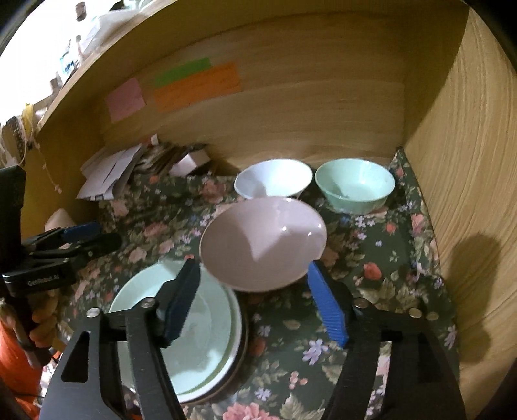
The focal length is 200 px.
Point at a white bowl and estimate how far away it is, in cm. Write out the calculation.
Position in the image: (273, 179)
Edge pixels: (235, 180), (312, 176)
Apparent size = sqrt((312 - 235)^2 + (180 - 176)^2) = 77 px
Real size ≈ 14.5 cm
Distance = focal length * real size / apparent size = 200 * 14.5 / 77 = 37.7 cm
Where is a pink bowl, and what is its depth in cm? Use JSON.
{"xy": [263, 242], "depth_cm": 28.8}
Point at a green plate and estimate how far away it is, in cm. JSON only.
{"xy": [207, 333], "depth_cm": 19.0}
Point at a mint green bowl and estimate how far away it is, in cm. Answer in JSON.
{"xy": [355, 186], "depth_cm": 34.8}
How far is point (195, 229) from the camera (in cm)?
35.4
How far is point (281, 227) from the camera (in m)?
0.289
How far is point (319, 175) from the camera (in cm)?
33.8
